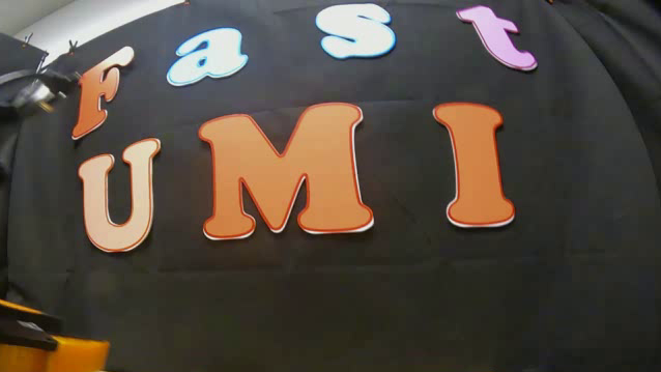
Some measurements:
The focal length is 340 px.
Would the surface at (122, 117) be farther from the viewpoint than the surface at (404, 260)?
yes
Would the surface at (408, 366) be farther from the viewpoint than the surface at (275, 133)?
no
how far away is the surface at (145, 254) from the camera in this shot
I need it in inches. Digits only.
26
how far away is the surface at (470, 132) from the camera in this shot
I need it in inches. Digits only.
26
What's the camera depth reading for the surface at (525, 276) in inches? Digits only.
23
